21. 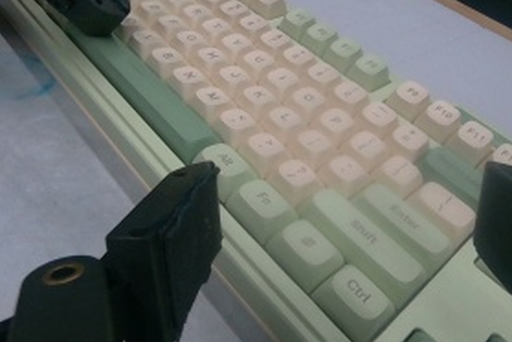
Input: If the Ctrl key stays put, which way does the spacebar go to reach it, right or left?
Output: right
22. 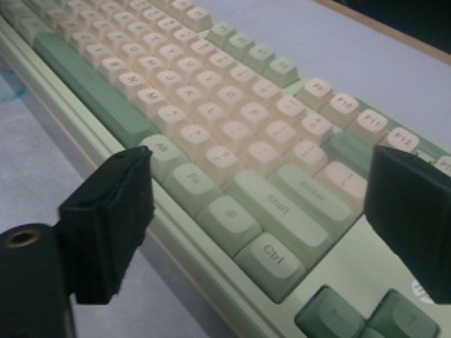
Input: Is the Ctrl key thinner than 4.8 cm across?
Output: yep
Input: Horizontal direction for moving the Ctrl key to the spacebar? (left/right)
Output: left
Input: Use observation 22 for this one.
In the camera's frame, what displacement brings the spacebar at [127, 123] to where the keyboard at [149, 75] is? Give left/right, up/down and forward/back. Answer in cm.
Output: right by 0.3; up by 3.2; forward by 3.4
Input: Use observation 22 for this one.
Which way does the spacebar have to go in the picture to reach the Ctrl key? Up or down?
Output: down
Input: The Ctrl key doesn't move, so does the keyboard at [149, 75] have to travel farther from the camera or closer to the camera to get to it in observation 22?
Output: closer
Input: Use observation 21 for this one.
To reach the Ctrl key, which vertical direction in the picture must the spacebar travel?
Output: down
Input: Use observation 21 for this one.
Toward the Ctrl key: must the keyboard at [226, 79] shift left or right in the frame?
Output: right
